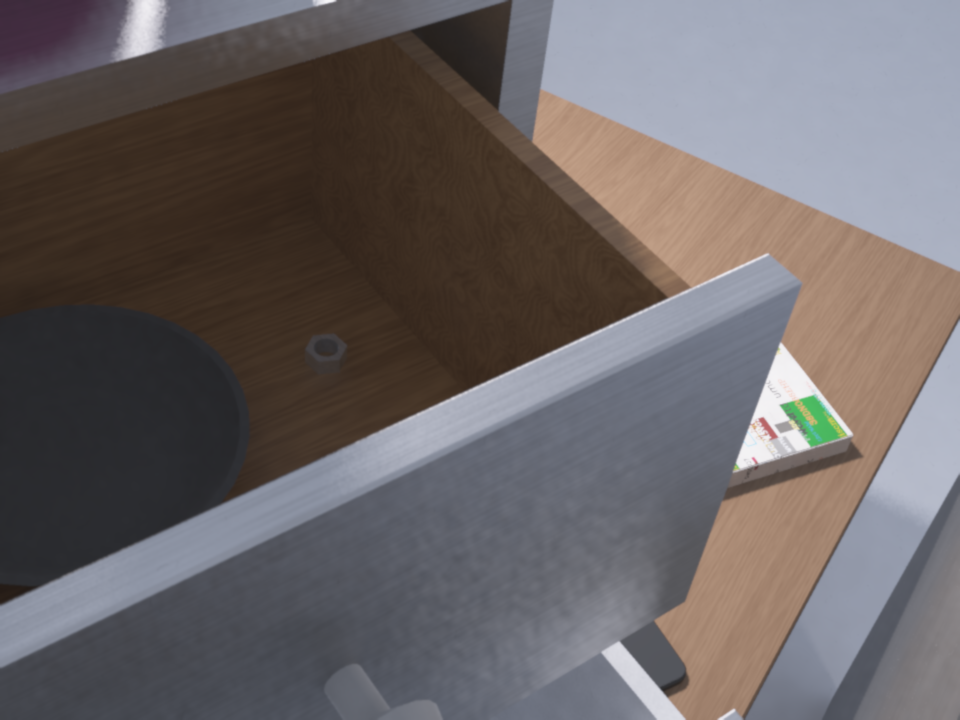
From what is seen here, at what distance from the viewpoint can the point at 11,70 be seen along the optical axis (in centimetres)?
31.4

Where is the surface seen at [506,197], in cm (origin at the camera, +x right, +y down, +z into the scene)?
(0.8, -4.8, 39.5)

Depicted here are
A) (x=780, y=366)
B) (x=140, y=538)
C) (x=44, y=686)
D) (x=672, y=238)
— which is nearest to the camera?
(x=44, y=686)

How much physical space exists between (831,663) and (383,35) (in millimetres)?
1669

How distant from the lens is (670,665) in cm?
95.7

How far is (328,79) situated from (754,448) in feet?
2.32

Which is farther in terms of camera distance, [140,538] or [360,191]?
[360,191]

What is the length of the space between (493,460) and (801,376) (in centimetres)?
91.3

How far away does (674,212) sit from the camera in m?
1.33

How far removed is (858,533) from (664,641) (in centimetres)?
115.0

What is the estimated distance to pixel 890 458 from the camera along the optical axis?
2.14 meters

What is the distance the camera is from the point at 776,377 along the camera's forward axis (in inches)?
45.30

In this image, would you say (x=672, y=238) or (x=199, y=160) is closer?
(x=199, y=160)

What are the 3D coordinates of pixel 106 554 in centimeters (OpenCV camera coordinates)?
(-11.2, 5.8, 39.9)

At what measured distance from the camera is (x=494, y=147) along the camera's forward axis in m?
0.39

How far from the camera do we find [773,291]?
31.3 centimetres

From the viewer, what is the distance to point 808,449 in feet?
3.60
